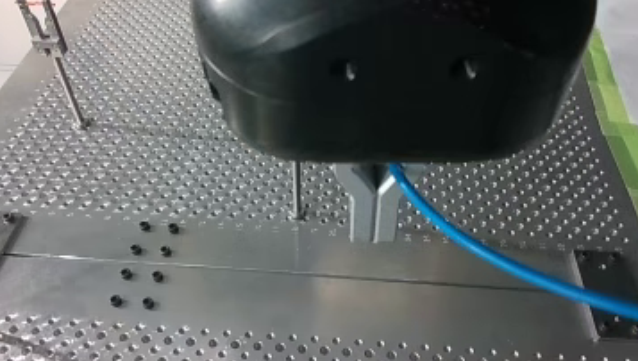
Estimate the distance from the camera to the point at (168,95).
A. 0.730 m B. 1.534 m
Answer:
A
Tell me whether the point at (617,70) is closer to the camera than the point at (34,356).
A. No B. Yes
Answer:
A
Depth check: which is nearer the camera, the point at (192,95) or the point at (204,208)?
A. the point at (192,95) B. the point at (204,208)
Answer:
B
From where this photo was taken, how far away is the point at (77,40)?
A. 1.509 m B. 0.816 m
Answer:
B
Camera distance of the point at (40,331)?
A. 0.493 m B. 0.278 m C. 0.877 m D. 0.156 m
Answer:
A
